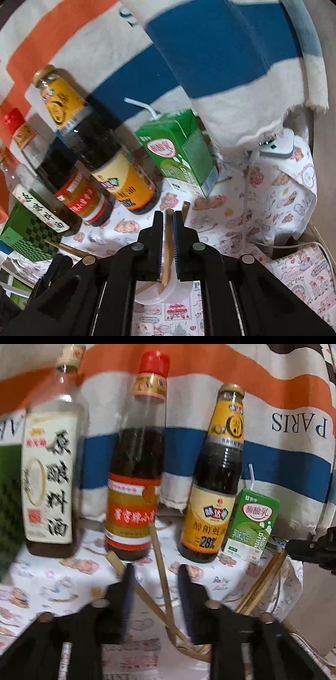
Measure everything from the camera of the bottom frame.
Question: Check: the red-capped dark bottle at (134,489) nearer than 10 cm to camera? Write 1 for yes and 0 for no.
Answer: 0

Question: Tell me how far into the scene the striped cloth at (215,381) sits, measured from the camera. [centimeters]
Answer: 19.1 cm

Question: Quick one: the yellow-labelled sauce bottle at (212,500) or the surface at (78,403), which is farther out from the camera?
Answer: The yellow-labelled sauce bottle at (212,500)

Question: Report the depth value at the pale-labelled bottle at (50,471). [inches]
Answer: 6.0 in

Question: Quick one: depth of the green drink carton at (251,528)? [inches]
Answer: 10.5 in

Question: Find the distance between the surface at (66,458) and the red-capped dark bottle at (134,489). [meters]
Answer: 0.078 m

